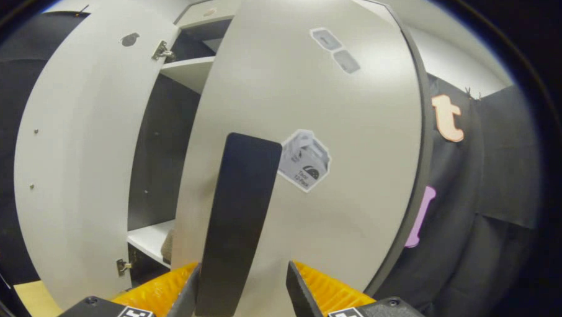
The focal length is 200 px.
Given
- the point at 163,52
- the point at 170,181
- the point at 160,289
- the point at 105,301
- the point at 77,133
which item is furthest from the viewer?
the point at 170,181

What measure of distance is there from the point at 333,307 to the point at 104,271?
486 mm

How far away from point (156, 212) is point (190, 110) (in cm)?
34.2

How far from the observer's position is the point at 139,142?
35.7cm

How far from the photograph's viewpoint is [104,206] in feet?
0.871

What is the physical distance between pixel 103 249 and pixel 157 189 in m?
0.229

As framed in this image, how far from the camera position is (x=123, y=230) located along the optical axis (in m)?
0.310

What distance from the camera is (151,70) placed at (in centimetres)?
33.1

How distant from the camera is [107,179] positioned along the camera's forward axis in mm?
273

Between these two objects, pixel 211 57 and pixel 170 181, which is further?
pixel 170 181

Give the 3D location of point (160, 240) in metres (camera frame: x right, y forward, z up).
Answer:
(-0.276, 0.360, -0.210)

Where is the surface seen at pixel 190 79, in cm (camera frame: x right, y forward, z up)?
(-21.4, 43.5, 23.8)

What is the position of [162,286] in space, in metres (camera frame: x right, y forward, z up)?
(-0.069, 0.080, -0.086)

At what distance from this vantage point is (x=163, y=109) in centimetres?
41.4

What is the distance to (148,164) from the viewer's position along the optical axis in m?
0.395

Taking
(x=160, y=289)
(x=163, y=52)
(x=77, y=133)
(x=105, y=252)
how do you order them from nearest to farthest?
(x=160, y=289) → (x=77, y=133) → (x=105, y=252) → (x=163, y=52)

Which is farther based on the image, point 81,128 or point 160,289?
point 81,128

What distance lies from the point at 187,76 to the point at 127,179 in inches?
12.20

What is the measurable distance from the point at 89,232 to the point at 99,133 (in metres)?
0.222

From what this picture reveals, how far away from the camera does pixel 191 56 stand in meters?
0.445

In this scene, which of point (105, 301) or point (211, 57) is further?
point (211, 57)

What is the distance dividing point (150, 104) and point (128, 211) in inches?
11.27

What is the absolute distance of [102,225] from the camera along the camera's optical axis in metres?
0.254
